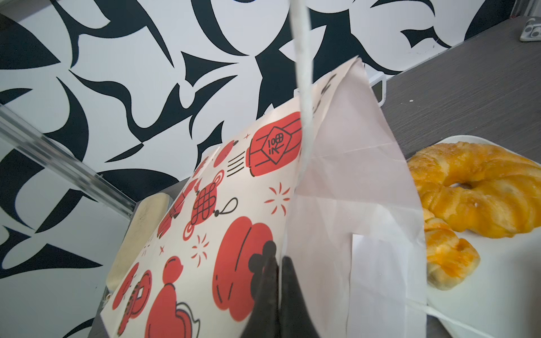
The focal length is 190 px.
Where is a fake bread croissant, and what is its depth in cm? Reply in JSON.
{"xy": [496, 209], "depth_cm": 20.3}
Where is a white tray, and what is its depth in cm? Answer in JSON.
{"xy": [494, 302], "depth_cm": 18.7}
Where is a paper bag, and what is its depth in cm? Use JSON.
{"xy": [186, 291], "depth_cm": 12.3}
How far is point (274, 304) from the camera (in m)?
0.07
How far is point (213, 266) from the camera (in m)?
0.12
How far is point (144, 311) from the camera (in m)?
0.14
